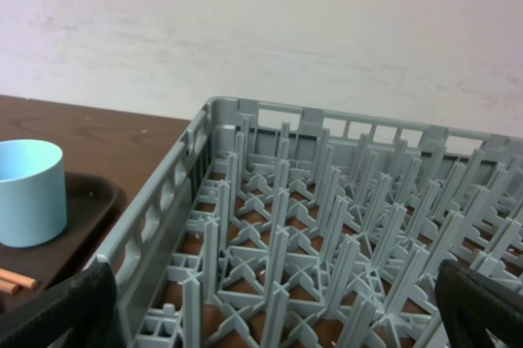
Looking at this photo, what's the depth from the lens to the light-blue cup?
30.3 cm
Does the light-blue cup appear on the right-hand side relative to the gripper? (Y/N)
N
